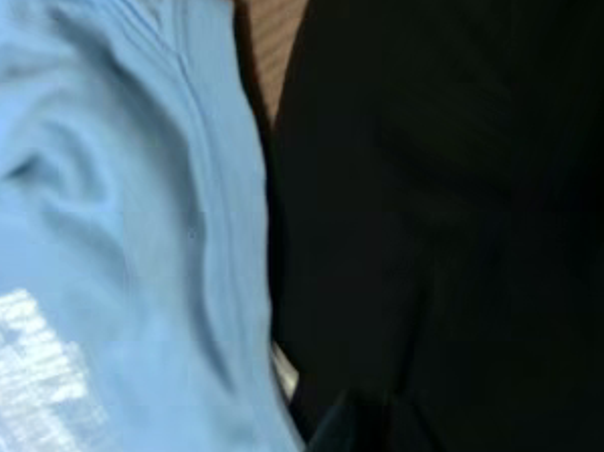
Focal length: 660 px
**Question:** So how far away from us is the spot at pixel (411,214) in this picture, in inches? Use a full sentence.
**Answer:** In this image, the depth of the spot at pixel (411,214) is roughly 8.0 inches.

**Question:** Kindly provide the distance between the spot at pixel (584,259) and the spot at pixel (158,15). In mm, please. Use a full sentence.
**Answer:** The vector from the spot at pixel (584,259) to the spot at pixel (158,15) has a length of 152 millimeters.

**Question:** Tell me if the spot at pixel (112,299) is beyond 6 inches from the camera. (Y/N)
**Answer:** Y

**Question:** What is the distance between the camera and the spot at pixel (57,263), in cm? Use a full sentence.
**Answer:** The distance between the lens and the spot at pixel (57,263) is 26.3 centimeters.

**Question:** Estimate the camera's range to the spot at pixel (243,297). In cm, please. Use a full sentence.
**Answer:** The distance between the lens and the spot at pixel (243,297) is 23.7 centimeters.

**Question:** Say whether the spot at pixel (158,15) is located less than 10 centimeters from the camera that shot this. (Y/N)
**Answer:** N

